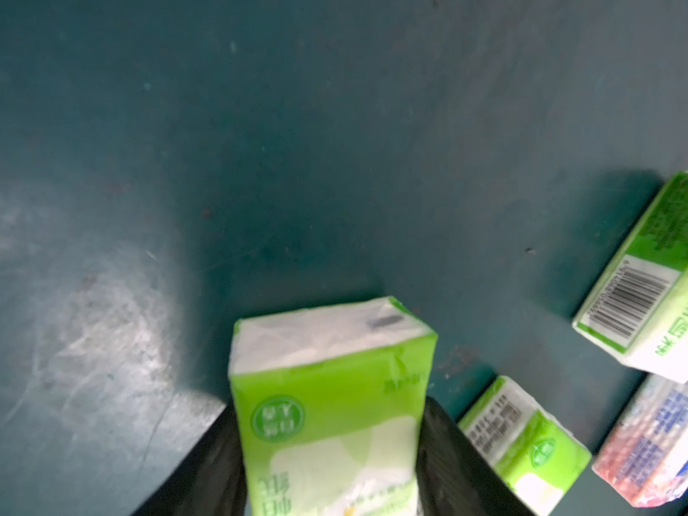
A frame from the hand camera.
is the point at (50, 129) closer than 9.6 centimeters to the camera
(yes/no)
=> yes
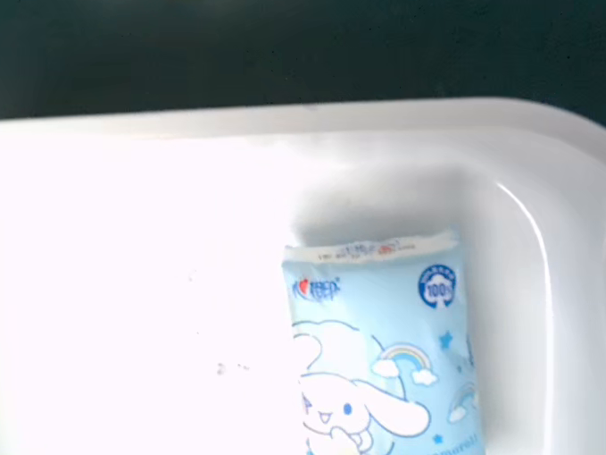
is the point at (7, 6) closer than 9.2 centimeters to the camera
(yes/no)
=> no
